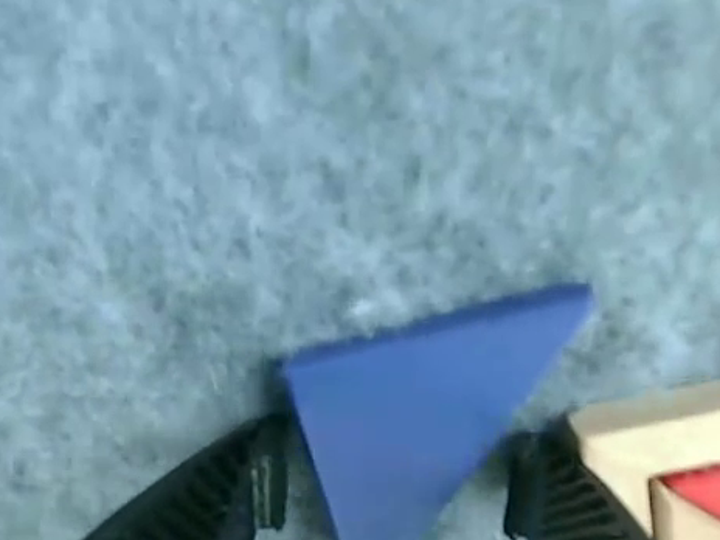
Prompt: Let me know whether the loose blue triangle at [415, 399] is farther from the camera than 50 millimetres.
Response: yep

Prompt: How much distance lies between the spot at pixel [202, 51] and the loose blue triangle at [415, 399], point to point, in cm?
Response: Around 5.9 centimetres, point to point.

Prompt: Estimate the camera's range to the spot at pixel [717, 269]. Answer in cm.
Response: Depth: 10.8 centimetres.

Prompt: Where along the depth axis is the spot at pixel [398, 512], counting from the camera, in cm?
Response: I'd estimate 11.3 centimetres.

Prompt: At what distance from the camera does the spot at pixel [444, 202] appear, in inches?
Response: About 4.1 inches from the camera.

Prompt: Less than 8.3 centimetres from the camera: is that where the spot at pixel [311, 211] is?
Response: nope

